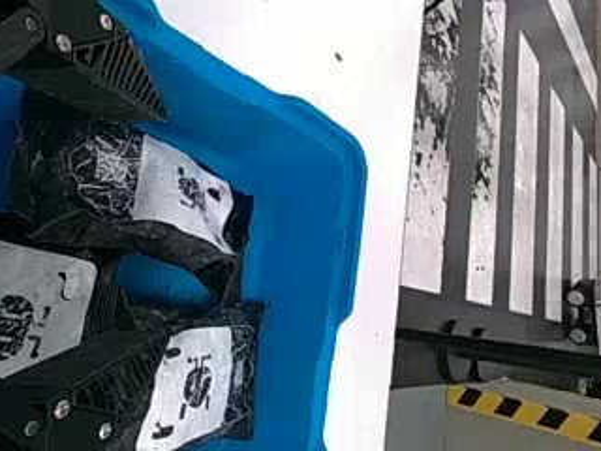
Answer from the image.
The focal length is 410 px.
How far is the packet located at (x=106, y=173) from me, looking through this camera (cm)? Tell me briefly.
Close to 18.5 cm.
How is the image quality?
Low resolution and slightly blurry
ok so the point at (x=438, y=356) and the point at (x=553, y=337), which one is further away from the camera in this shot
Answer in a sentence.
The point at (x=553, y=337) is the more distant one.
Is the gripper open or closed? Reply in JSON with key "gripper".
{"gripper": "open"}
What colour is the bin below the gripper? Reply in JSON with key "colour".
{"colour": "blue"}
